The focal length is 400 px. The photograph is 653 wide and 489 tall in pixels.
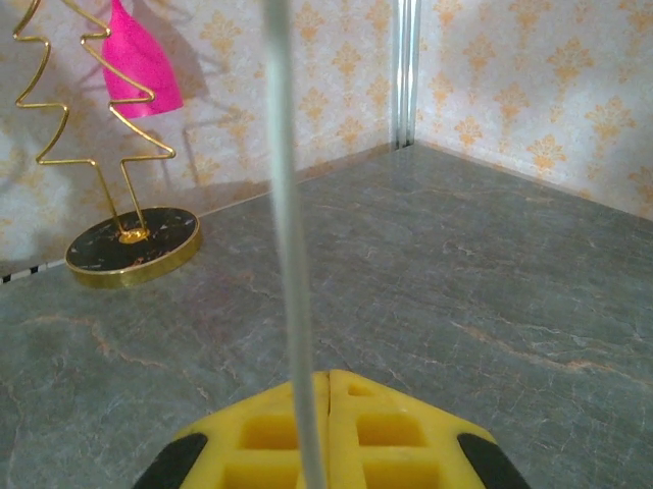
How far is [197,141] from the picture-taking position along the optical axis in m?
0.601

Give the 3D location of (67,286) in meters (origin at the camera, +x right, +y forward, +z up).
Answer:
(-0.292, 0.440, -0.051)

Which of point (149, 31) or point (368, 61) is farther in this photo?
point (368, 61)

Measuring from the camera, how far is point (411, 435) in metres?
0.070

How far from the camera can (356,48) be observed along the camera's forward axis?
68.2 cm

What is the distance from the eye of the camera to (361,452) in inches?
2.32

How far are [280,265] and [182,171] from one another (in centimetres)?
28.0

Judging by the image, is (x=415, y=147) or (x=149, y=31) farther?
(x=415, y=147)

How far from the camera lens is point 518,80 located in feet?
1.901

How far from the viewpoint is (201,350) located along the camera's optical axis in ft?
1.136

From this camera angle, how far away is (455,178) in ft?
1.995

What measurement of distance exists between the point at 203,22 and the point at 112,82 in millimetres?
161

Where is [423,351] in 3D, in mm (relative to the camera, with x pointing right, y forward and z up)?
(77, 328, -92)

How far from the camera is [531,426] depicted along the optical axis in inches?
10.53

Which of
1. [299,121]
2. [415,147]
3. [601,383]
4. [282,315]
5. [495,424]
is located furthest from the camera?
[415,147]

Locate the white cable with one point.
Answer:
(288,204)

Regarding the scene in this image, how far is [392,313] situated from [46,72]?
19.22 inches

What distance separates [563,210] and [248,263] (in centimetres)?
40.2
